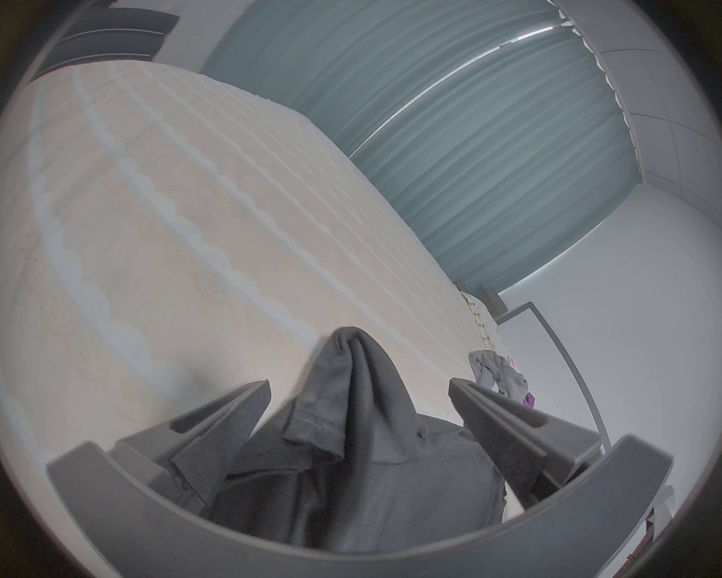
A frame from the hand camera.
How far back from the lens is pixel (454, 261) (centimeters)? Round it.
Somewhere near 150 centimeters.
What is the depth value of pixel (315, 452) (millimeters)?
87 millimeters or so.
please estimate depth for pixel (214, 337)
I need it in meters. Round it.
I'd say 0.09 meters.
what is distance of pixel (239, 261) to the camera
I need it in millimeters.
Maybe 130 millimeters.
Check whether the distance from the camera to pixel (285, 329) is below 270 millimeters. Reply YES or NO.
YES
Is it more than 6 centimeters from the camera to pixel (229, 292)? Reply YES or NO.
YES
